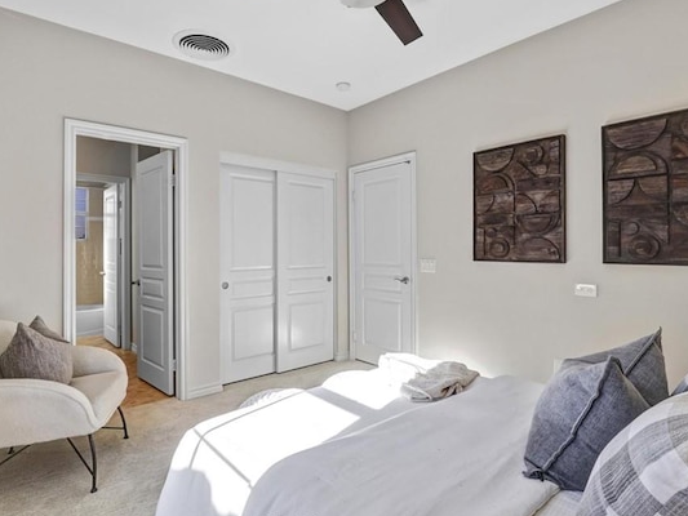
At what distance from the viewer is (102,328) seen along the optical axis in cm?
559

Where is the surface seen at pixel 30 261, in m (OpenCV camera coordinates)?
(-2.06, 0.02, 2.58)

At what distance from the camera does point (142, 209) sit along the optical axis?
148 inches

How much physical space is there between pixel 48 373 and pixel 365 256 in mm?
2957

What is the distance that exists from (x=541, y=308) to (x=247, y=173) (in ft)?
8.89

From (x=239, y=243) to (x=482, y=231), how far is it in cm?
211

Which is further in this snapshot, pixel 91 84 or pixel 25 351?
pixel 91 84

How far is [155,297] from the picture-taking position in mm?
3546

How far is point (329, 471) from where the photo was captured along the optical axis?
3.59 ft

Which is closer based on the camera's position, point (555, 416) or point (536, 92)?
point (555, 416)

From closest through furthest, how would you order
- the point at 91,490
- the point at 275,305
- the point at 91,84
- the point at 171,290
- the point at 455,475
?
the point at 455,475
the point at 91,490
the point at 91,84
the point at 171,290
the point at 275,305

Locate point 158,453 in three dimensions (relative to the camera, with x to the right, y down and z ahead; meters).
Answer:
(-1.12, 1.18, 2.40)

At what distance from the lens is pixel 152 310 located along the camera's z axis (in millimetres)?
3585

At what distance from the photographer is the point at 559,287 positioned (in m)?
2.97

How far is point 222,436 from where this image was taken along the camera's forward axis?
4.34 ft

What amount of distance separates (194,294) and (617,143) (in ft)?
10.5

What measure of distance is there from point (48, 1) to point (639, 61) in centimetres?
366

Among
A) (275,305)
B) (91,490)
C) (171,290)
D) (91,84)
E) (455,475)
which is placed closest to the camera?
(455,475)

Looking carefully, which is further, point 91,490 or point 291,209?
point 291,209

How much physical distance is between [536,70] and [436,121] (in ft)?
2.84

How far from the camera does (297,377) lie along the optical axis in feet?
12.7

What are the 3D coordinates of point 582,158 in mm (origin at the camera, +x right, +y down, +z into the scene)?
(1595, -670, 2843)

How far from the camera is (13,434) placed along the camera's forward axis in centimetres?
188
